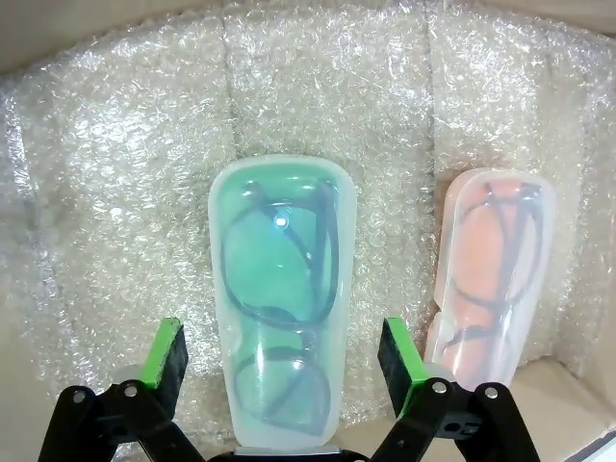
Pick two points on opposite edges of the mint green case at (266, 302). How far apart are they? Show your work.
Physical span: about 6.4 cm
Edges: (216, 302), (348, 302)
Span in the image = 348 - 216 = 132 px
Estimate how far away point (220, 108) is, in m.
0.142
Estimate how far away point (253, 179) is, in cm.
13.3
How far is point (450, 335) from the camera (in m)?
0.169
